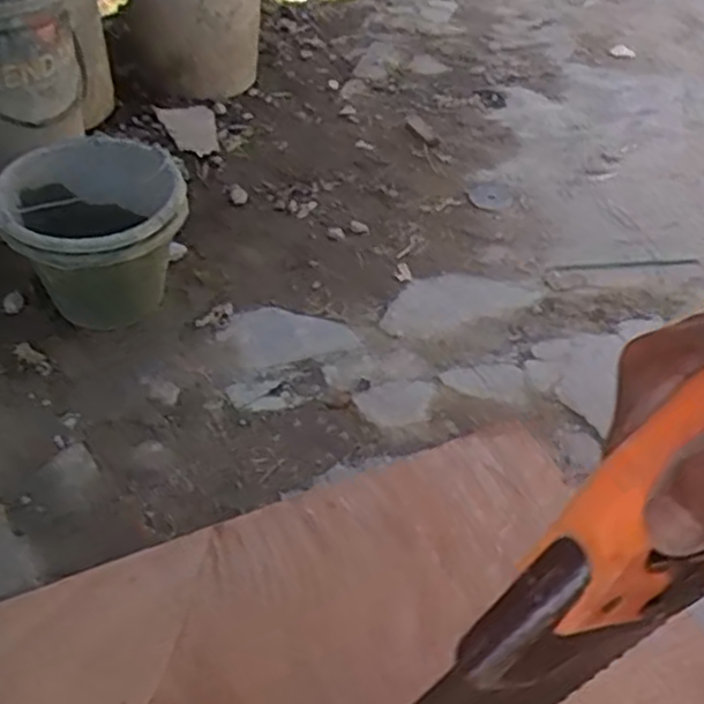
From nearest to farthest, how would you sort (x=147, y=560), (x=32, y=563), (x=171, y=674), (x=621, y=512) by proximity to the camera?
(x=621, y=512) → (x=171, y=674) → (x=147, y=560) → (x=32, y=563)

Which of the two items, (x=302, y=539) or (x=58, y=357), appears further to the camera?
(x=58, y=357)

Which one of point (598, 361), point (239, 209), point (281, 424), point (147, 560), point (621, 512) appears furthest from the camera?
point (239, 209)

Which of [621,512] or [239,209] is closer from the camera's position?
[621,512]

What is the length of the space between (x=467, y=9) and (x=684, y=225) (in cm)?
89.2

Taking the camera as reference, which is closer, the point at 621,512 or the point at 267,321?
the point at 621,512

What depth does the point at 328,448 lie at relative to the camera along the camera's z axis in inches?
37.88

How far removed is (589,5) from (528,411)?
1570 millimetres

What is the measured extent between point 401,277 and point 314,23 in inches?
38.83

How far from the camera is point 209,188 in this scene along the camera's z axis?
4.523ft

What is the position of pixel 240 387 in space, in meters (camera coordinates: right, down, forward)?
(-0.144, 0.045, 1.037)

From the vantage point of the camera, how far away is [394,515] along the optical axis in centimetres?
59.1

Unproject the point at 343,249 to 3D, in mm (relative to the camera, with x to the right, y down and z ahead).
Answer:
(-14, -164, 1309)

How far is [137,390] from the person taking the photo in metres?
1.01

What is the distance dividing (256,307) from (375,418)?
0.27 metres

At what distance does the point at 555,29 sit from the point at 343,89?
2.251 ft

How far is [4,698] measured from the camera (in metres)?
0.48

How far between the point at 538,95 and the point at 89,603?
151.9cm

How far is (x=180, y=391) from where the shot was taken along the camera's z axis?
1.01 meters

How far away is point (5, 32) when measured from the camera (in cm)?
101.3

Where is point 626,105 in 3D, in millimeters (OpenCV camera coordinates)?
(583, -524, 1763)

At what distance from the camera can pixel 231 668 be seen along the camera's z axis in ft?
1.65

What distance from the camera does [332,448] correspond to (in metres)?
0.96
